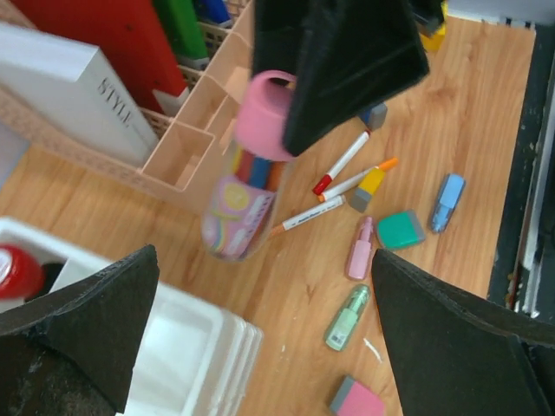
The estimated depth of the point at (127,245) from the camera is 516 millimeters.
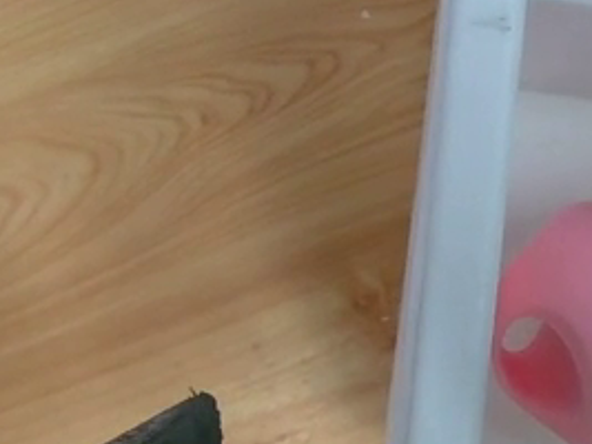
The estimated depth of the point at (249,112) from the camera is 389 millimeters.
